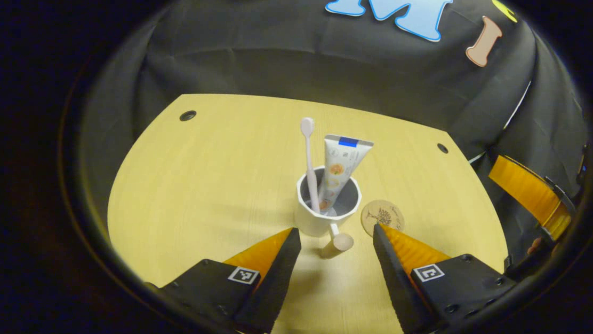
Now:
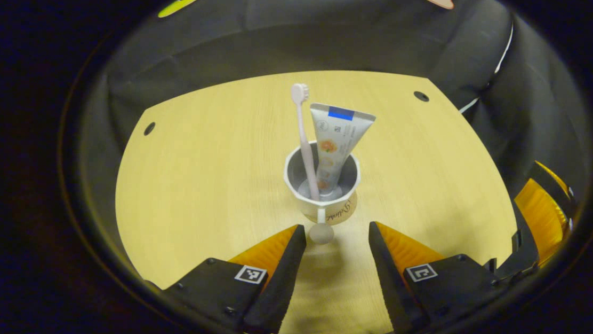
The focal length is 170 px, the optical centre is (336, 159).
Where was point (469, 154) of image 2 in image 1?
[473, 198]
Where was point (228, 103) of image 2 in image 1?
[288, 119]
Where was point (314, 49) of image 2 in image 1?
[368, 91]
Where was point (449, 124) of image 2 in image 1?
[460, 172]
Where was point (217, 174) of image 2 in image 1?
[281, 184]
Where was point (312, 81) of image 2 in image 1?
[362, 120]
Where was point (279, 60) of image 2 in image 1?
[337, 92]
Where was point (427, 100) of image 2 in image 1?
[446, 151]
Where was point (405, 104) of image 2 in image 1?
[430, 153]
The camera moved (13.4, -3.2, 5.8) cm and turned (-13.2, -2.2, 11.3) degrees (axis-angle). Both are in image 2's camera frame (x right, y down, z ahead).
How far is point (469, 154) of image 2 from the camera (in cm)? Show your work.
In image 1: (473, 198)
Lens distortion: too large to triangulate
Depth by eye ≈ 38.8 cm
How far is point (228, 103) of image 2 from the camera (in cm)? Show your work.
In image 1: (288, 119)
Lens distortion: too large to triangulate
Depth by eye ≈ 36.2 cm
